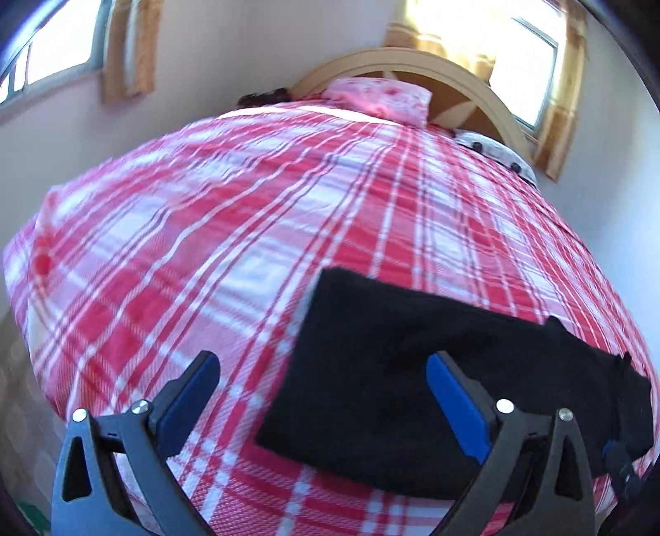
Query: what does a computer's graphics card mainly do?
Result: it handles the calculations needed to draw images and video on the screen.
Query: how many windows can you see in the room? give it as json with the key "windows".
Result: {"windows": 2}
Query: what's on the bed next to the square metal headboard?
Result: the headboard is actually rounded and looks wooden, and there are pillows next to it.
Query: Is it more than 30 cm from the camera to the point at x=261, y=373?
Result: No.
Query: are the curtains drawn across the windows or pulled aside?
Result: they're pulled aside, so light is coming in through the windows.
